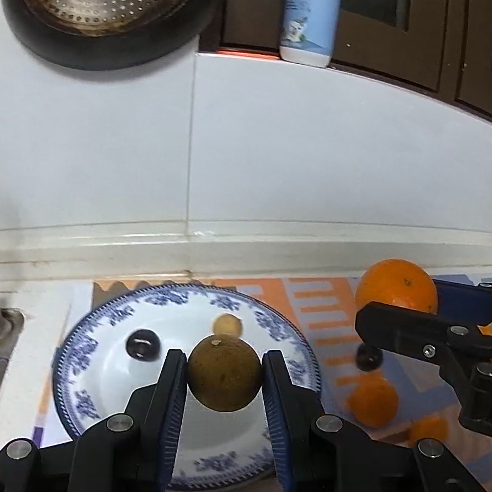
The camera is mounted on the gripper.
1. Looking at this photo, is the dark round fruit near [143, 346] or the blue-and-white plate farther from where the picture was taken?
dark round fruit
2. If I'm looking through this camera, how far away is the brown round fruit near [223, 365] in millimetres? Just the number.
112
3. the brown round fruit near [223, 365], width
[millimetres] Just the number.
26
